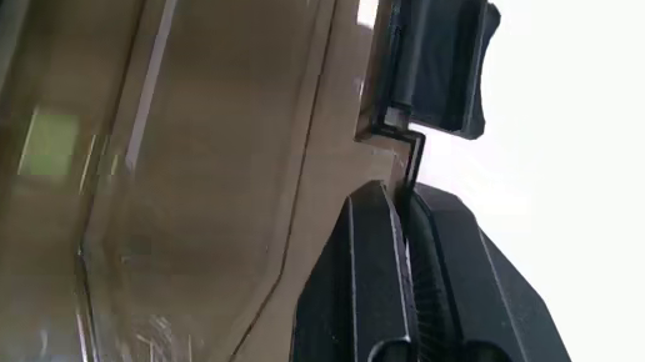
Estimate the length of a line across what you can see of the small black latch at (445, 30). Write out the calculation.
Physical size ≈ 2.3 cm
Opposite edges: (377, 21), (492, 37)
Size in the image = √((492 - 377)² + (37 - 21)²) = 116 px
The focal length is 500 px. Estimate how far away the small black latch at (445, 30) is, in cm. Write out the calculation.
Distance = focal length × physical size / size in the image = 500 × 2.3 / 116 = 9.9 cm
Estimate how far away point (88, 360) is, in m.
0.105
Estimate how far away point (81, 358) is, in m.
0.105
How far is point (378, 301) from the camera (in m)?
0.063
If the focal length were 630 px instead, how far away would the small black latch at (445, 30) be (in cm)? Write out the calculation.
Distance = focal length × physical size / size in the image = 630 × 2.3 / 116 = 12.5 cm
